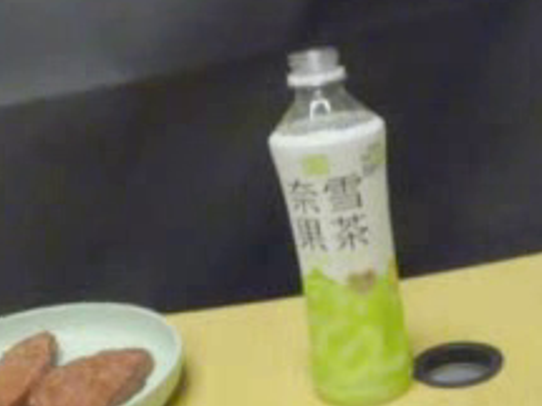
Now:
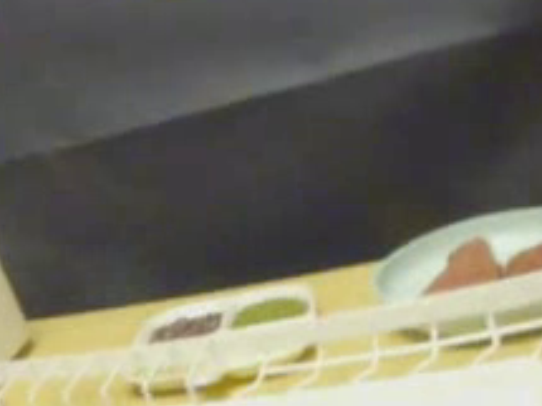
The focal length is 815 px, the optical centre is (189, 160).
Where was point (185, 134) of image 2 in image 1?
out of view
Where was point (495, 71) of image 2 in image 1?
[119, 121]
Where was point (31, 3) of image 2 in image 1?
out of view
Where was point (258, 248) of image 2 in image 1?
out of view
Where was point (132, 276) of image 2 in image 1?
out of view
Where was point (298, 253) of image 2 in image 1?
out of view
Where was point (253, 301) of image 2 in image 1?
out of view
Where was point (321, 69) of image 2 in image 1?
out of view
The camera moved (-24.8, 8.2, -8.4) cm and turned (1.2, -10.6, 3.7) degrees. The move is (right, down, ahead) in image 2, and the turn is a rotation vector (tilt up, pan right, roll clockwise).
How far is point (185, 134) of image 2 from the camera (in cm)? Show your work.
In image 1: out of view, so can't triangulate
Estimated depth ≈ 89.4 cm
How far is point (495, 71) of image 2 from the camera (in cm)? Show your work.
In image 1: (119, 121)
Lens distortion: too large to triangulate
Estimated depth ≈ 80.0 cm
